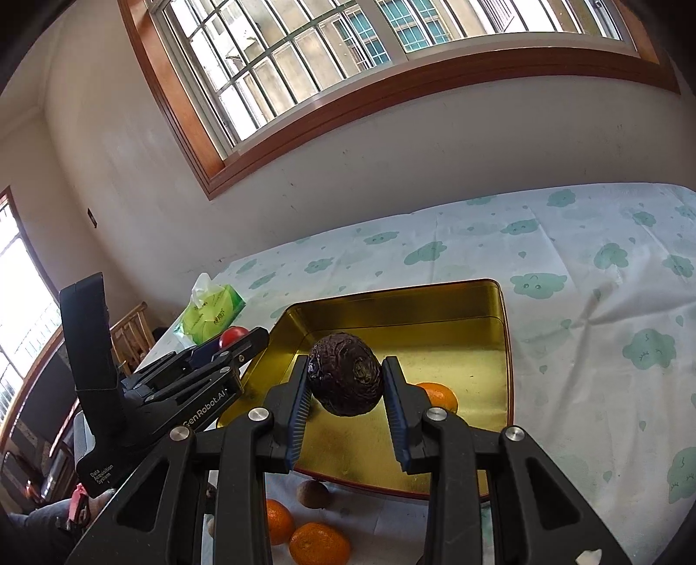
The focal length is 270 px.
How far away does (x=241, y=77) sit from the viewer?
0.70 m

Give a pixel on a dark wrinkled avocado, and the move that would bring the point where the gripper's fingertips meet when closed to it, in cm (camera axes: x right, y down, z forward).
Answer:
[345, 379], offset (-0.2, -0.4, -2.8)

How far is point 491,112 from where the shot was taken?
0.40 m

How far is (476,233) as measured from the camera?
360 mm

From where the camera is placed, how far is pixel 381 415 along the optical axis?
210mm

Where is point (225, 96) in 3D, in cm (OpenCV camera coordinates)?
(-47.9, -78.6, 75.7)

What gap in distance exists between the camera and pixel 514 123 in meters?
0.39

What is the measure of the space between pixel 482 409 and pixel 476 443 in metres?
0.13

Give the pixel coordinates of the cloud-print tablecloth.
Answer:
(587, 278)

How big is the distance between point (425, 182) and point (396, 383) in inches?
22.87

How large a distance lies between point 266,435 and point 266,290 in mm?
464

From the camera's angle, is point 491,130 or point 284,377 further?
point 491,130

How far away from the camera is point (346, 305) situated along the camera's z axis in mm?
290

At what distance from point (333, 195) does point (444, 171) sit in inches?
11.82

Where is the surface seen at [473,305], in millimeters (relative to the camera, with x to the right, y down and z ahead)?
(119, 9, 232)

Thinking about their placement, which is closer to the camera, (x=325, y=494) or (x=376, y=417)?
(x=325, y=494)

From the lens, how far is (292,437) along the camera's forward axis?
72 mm

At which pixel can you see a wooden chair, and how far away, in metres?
(131, 333), 1.055 metres

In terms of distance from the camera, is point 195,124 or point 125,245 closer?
point 195,124

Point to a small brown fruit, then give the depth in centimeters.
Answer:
(312, 493), 15.5 centimeters

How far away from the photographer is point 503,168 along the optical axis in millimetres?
463
